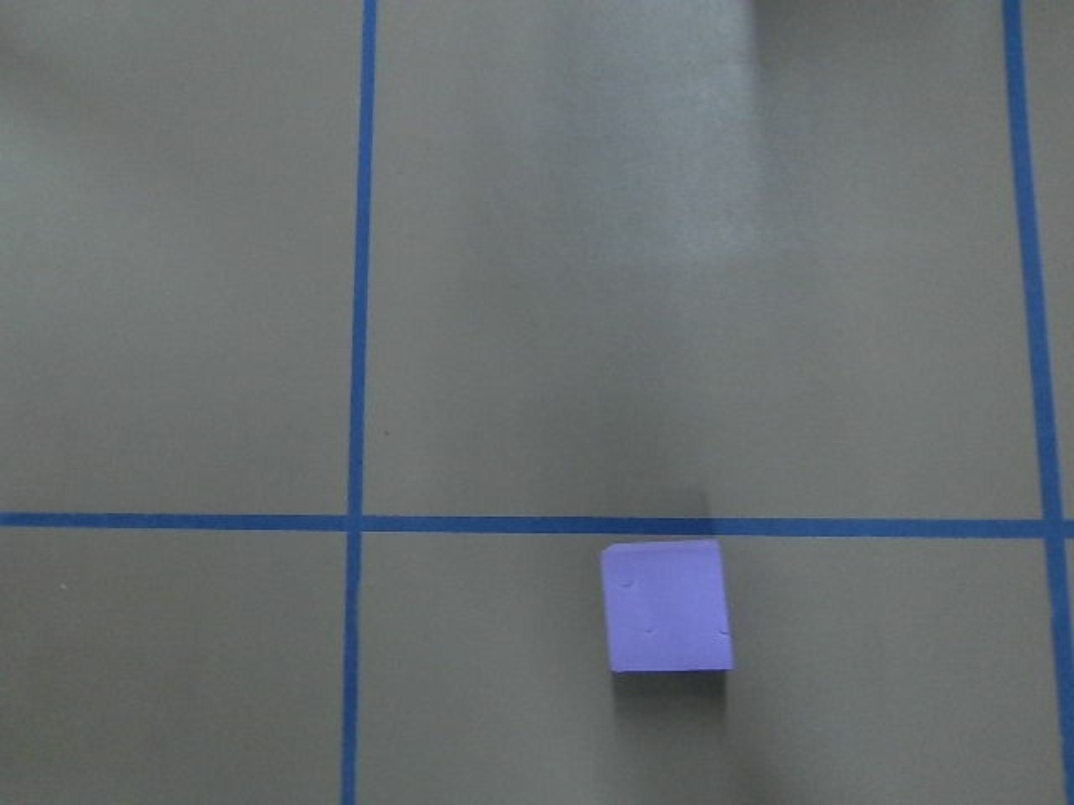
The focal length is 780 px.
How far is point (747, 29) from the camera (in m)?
0.484
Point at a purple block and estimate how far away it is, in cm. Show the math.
Pixel: (665, 604)
Endpoints: (664, 542), (670, 669)
Apparent size = √((670 - 664)² + (669 - 542)²) = 127 px
Physical size ≈ 6.3 cm
Distance = focal length · physical size / apparent size = 780 · 6.3 / 127 = 38.7 cm
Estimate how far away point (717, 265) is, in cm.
47.0
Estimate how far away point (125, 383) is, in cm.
54.1
